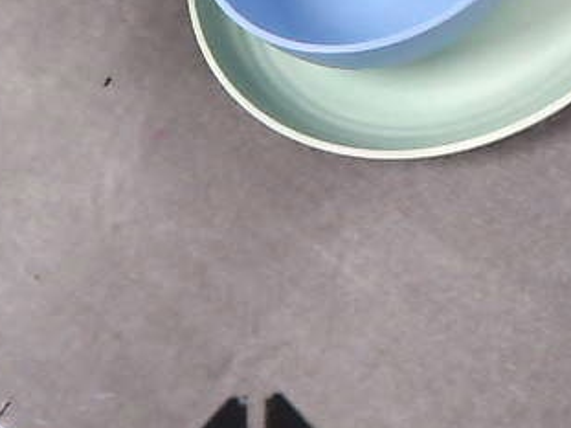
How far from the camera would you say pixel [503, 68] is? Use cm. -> 32.2 cm.
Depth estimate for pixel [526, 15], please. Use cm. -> 32.4 cm.
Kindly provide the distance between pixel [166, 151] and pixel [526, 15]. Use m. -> 0.160 m.
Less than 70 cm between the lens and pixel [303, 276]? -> Yes.
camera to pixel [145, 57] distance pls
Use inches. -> 15.3 in.
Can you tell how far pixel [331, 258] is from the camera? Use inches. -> 13.0 in.
